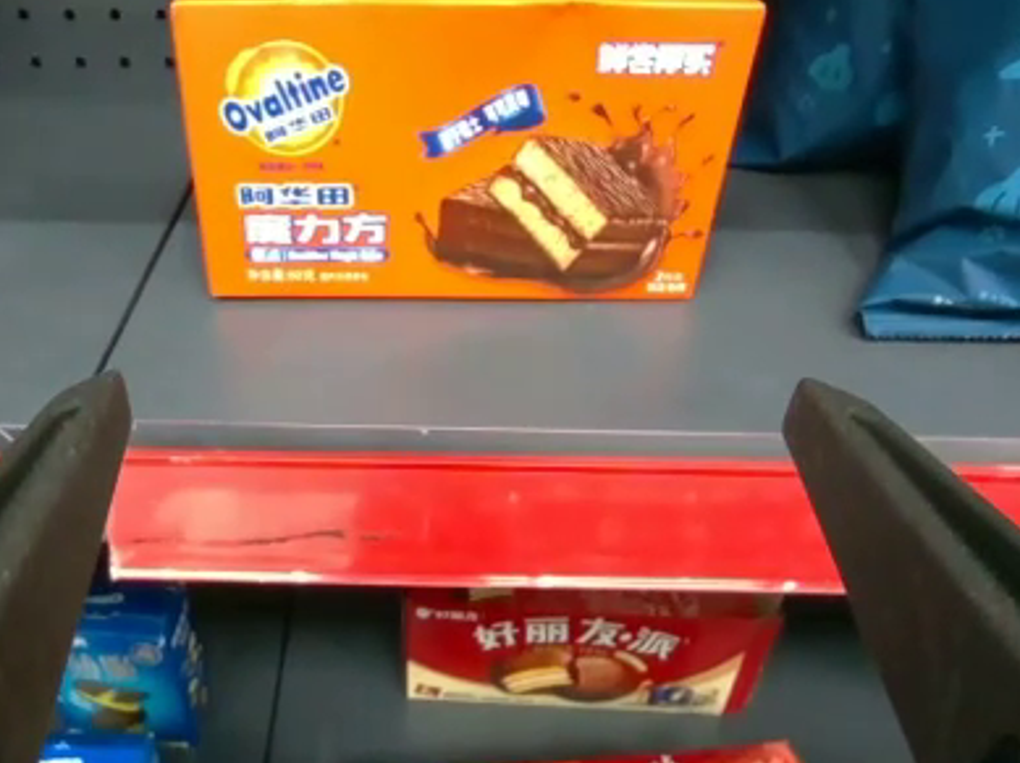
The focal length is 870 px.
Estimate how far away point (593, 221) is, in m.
0.307
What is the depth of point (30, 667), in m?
0.089
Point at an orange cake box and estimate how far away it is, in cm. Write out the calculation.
Location: (462, 127)
Opposite edges: (187, 133), (732, 133)
Span in pixels = 732 - 187 = 545 px
Physical span ≈ 18.1 cm
Depth = focal length * physical span / span in pixels = 870 * 18.1 / 545 = 28.9 cm
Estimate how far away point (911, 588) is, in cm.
9.4
